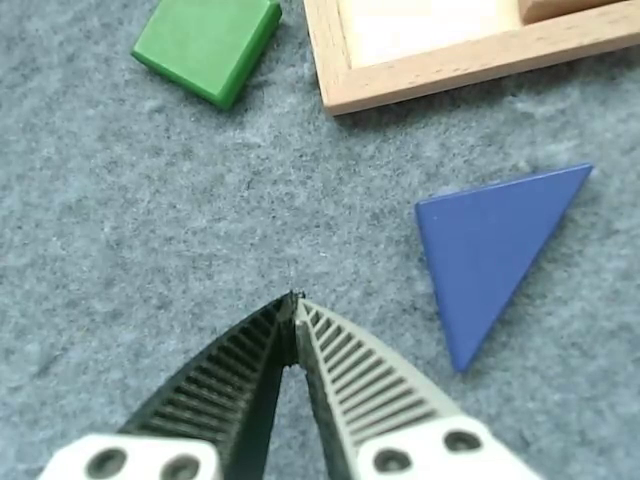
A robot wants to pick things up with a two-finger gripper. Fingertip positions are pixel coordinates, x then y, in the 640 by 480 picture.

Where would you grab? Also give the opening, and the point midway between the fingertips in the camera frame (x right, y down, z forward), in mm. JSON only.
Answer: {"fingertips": [[361, 175], [604, 280]], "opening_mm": 70, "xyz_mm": [43, -4, 126]}

